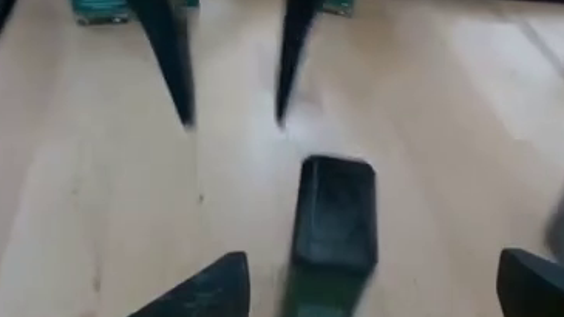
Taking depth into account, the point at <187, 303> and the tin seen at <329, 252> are 94mm apart.
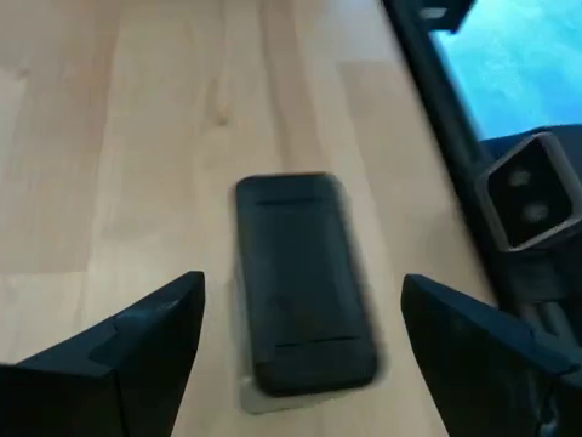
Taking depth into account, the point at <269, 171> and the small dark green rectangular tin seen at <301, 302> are 130mm apart.
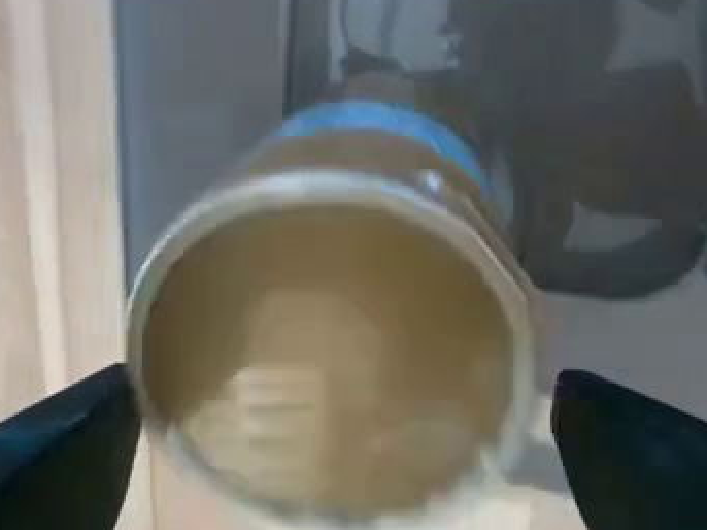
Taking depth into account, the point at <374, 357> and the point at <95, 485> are 43mm apart.
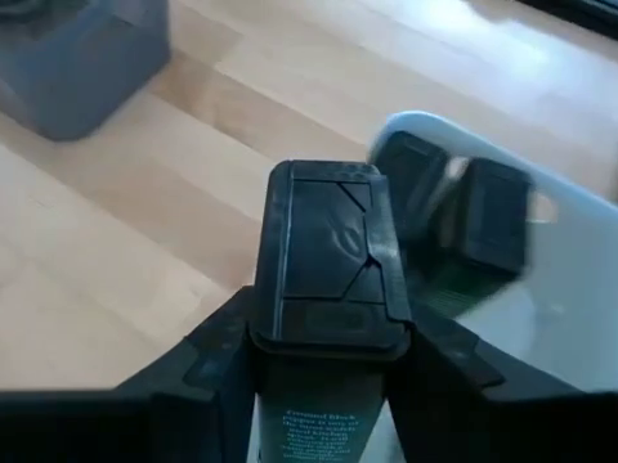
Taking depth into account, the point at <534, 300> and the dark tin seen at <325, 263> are 225mm apart.
